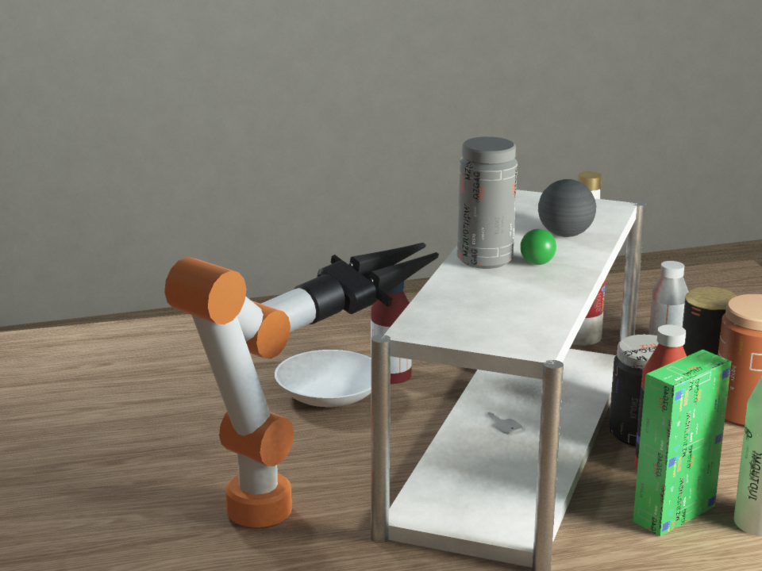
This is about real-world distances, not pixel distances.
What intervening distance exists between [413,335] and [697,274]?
2.876 feet

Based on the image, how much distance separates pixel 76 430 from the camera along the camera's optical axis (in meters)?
1.67

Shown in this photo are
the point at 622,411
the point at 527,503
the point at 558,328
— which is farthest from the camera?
the point at 622,411

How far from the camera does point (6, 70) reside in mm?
3749

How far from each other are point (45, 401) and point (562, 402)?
633mm

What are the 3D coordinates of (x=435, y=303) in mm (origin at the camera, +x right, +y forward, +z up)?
(56, 1454, -18)

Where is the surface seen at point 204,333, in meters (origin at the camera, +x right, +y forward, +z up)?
(-0.170, 1.361, -0.046)

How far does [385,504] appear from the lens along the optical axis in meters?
1.44

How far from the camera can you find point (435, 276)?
1521 millimetres

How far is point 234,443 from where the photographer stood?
57.26 inches

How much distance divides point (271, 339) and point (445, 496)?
25.2cm

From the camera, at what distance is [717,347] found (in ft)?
5.70

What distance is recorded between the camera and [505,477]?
5.056ft

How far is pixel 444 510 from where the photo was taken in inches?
58.22

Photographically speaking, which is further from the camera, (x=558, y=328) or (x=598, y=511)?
(x=598, y=511)

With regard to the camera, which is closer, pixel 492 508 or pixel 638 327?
pixel 492 508

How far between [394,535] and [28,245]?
2709 millimetres
